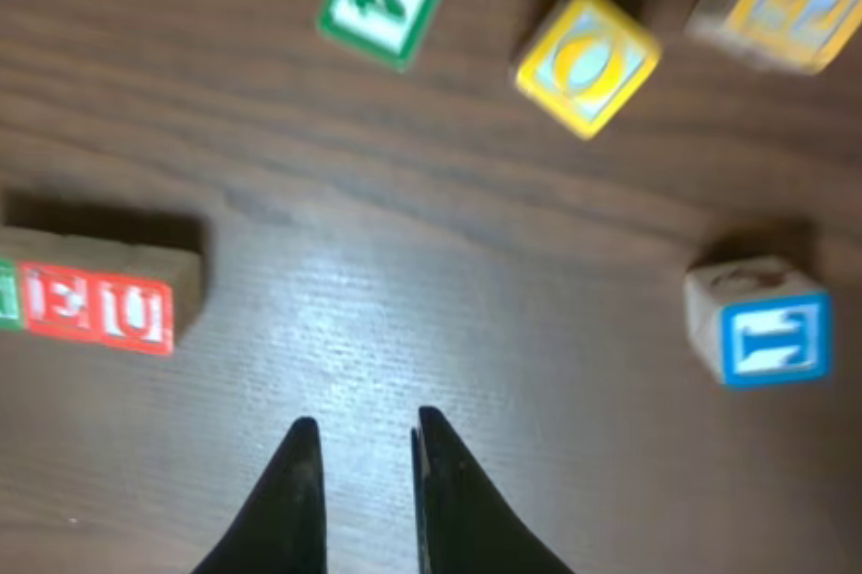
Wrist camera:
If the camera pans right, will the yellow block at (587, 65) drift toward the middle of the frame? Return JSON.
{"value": "yes"}
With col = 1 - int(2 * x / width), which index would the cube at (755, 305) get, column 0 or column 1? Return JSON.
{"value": "column 0"}
